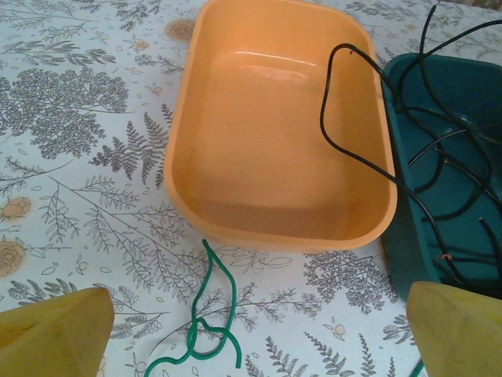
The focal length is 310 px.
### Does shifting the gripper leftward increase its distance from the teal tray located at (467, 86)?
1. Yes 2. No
1

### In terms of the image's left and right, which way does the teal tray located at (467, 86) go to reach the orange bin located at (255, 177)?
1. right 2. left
2

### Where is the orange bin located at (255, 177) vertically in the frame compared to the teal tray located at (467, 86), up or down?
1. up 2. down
2

